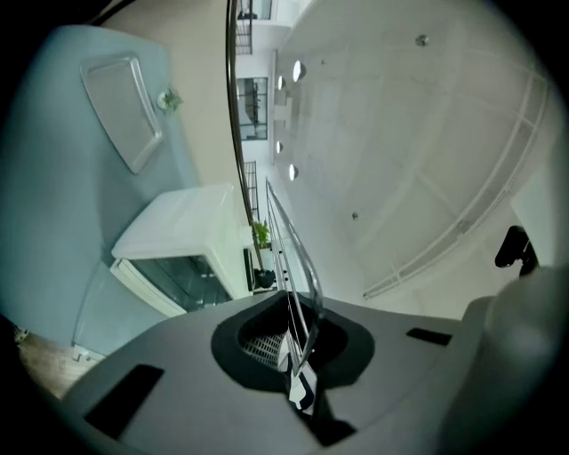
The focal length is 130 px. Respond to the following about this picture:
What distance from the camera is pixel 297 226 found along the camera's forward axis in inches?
171.80

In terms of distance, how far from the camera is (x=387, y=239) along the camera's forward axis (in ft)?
7.971

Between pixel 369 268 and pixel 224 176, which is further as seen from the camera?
pixel 369 268

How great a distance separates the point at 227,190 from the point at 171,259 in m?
0.311

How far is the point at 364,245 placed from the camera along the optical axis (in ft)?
10.101

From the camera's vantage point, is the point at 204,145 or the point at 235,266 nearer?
the point at 235,266

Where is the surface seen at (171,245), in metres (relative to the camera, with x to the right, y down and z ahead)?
(-0.190, 0.033, 0.182)

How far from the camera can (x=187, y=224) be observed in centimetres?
22.6

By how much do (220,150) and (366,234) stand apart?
336.5 cm

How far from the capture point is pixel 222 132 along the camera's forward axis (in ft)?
1.781

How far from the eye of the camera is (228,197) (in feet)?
1.123

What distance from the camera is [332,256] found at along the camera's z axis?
3.676 metres

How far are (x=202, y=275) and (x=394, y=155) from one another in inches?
125.95

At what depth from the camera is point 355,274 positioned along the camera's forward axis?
339.6 cm

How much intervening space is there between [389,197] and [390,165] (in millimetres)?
632

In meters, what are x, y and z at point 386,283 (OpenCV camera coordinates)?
(2.140, 1.232, 2.360)

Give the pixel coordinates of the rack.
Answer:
(294,259)

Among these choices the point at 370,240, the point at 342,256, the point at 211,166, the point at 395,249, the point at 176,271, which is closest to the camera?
the point at 176,271
